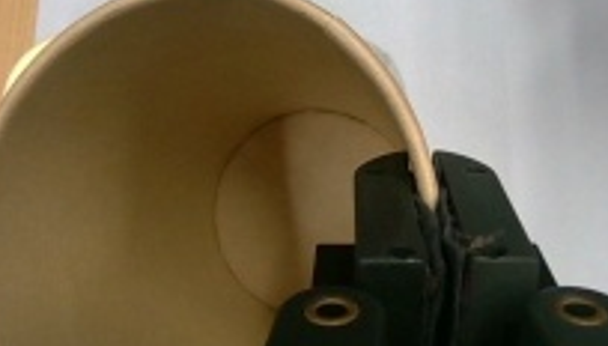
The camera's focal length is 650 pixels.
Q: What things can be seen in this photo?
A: There is an open tan cup, a pair of black gripper jaws, and a pale surface, with small bits of something light behind the cup.
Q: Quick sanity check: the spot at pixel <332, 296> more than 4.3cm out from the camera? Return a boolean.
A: true
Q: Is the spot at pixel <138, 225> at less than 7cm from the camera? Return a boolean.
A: false
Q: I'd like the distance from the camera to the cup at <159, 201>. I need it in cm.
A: 17.6cm from the camera.
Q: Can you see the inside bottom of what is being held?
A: Yes, its round bottom is visible.
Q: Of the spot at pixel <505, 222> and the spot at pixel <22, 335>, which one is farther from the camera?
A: The spot at pixel <22, 335> is farther.
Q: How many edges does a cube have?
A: A cube has twelve edges.
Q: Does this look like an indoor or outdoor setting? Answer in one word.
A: Indoor
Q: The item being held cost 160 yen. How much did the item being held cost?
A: It cost 160 yen.
